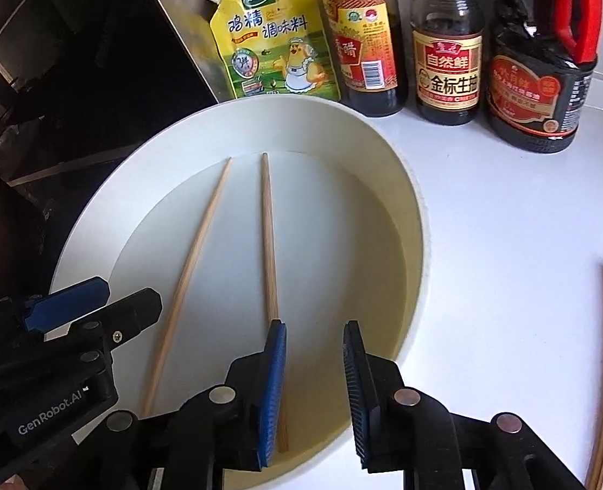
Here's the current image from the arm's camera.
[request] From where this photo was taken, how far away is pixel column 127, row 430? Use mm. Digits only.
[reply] 62
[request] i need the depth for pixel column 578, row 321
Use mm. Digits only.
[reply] 170
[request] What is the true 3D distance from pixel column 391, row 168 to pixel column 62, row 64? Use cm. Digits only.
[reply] 42
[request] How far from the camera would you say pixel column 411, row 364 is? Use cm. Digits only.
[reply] 20
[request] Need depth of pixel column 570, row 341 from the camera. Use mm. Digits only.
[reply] 167
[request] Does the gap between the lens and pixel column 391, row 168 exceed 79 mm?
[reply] yep
